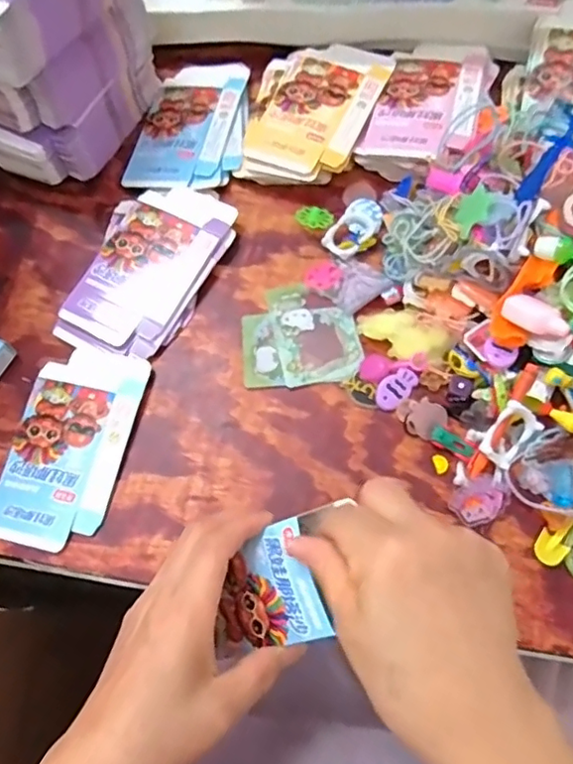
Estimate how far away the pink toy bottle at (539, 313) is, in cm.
40.3
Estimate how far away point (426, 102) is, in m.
0.497
